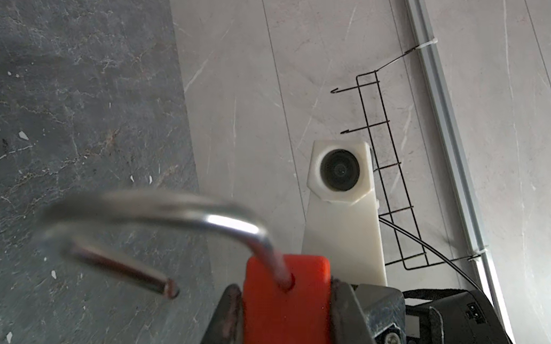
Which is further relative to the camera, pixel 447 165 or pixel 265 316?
pixel 447 165

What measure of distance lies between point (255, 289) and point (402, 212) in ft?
2.091

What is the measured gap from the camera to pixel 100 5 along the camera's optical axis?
1.377 ft

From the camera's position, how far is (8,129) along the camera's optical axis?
10.78 inches

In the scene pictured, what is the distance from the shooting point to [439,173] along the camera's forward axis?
2.203ft

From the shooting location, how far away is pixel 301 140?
0.707 m

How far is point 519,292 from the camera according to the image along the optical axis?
0.665m

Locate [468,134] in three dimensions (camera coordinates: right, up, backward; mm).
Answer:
(365, 69, -661)

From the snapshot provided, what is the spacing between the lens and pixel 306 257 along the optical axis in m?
0.093

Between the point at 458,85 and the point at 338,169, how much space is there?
0.577 metres

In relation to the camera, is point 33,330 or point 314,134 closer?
point 33,330

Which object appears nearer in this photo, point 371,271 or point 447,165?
point 371,271

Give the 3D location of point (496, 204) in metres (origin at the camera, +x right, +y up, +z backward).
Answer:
(0.408, -0.052, -0.662)

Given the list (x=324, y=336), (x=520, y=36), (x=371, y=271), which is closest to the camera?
(x=324, y=336)

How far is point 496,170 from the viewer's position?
0.659m

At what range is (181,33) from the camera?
2.369ft

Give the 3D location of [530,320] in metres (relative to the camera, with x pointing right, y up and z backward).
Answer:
(0.451, -0.238, -0.665)

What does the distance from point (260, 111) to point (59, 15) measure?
0.416m

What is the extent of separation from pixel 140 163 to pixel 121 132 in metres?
0.049

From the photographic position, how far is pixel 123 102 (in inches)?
17.55

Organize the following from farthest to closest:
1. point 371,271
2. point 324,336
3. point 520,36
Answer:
1. point 520,36
2. point 371,271
3. point 324,336

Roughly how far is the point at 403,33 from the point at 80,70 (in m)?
0.570

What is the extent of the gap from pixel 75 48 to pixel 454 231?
656 millimetres
